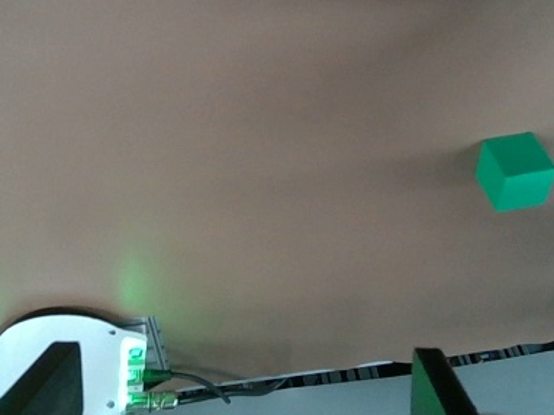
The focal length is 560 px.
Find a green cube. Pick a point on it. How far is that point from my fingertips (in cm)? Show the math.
Where the fingertips would meet: at (247, 378), depth ≈ 16.4 cm
Green cube: at (515, 174), depth ≈ 49.9 cm
Ahead = object depth - fingertip depth = 49.9 - 16.4 = 33.5 cm
Right of the fingertips ≈ 21.7 cm
Down from the fingertips ≈ -5.4 cm
Straight-line distance = √(ahead² + right² + down²) = √(33.5² + 21.7² + (-5.4)²) = 40.3 cm
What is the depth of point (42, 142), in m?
0.45
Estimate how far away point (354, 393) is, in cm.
86.0
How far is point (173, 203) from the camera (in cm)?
52.2
